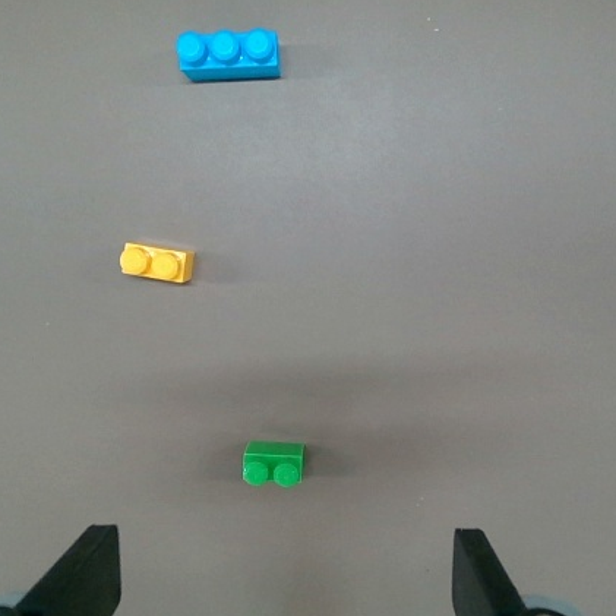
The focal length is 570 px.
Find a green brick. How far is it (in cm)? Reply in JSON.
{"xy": [277, 463], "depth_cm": 59.8}
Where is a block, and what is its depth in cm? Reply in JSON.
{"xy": [224, 56], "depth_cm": 52.9}
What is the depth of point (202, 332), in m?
0.62
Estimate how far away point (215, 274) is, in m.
0.61
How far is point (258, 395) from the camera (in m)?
0.63
